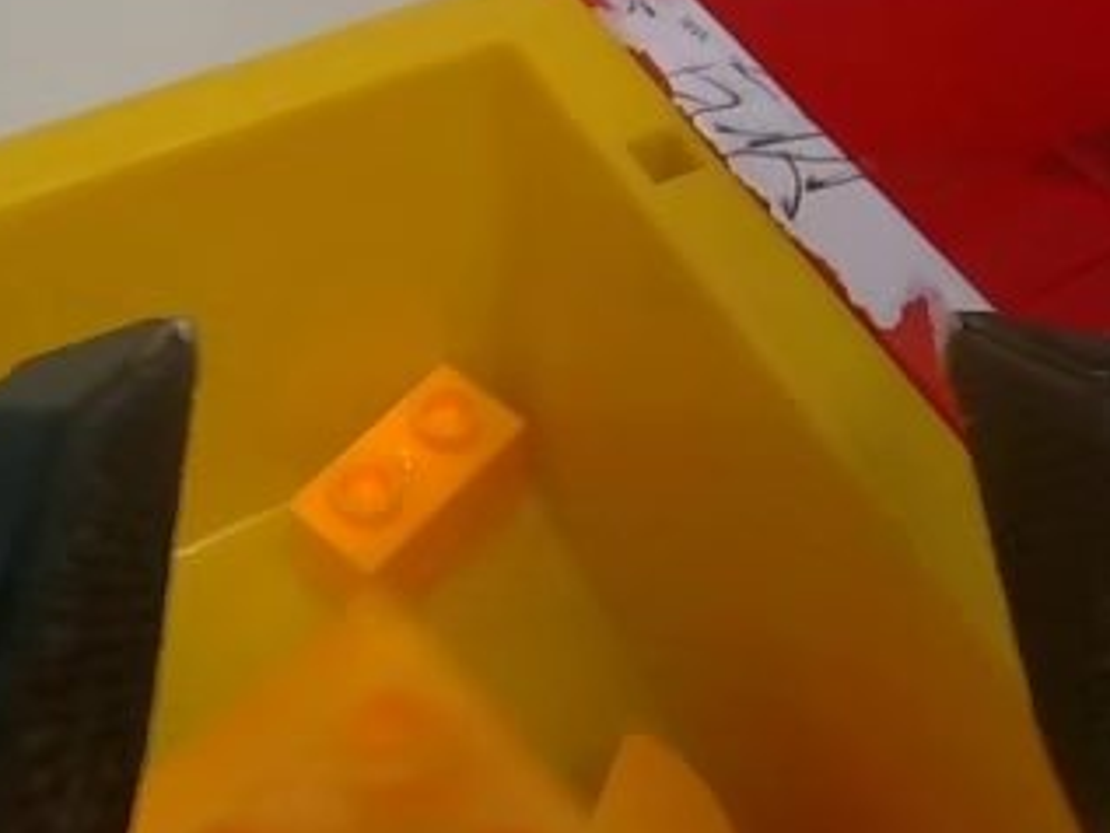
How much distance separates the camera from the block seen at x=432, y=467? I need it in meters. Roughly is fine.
0.19 m

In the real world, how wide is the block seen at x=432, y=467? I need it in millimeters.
19 mm

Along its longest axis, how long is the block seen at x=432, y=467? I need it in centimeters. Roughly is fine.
3 cm

